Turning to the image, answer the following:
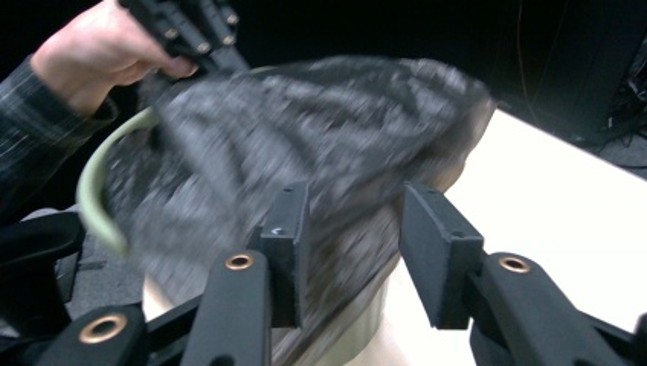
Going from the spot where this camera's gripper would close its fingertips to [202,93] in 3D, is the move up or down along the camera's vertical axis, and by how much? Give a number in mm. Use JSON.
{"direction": "up", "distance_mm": 58}

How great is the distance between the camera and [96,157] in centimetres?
20.9

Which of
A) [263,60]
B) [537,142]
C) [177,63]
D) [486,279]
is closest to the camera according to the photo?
[486,279]

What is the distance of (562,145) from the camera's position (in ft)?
1.587

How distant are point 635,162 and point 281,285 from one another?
192.6 cm

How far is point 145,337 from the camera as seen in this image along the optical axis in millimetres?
56

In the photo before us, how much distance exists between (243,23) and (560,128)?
4.733ft

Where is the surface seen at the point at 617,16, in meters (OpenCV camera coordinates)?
(1.045, -0.593, 1.175)

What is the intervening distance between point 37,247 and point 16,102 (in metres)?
0.222

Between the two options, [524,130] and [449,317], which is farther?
[524,130]

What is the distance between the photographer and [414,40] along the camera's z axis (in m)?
1.400

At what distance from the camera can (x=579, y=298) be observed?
0.998 ft

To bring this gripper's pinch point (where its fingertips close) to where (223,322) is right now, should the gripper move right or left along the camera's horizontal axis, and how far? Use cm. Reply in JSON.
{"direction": "left", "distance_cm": 2.5}

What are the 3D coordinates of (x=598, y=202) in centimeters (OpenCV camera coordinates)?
(32.9, 2.3, 39.2)

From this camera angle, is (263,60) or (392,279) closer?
(392,279)

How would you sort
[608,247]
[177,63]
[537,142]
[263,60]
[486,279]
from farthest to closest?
[263,60] > [537,142] > [608,247] > [177,63] > [486,279]

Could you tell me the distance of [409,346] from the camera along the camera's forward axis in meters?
0.288

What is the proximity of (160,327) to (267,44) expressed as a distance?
4.124ft

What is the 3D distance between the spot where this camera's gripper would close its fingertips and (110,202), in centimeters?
14.2

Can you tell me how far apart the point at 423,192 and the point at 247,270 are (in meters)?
0.055

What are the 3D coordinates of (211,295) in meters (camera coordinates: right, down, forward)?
(-0.020, 0.020, 0.060)

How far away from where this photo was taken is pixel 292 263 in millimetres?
74

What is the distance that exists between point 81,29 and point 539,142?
0.572 m

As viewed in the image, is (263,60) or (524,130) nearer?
(524,130)

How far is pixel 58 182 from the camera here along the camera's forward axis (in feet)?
4.036

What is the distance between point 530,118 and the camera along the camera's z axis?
5.149ft

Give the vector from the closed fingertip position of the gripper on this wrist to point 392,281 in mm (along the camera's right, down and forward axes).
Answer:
(63, 95, 228)
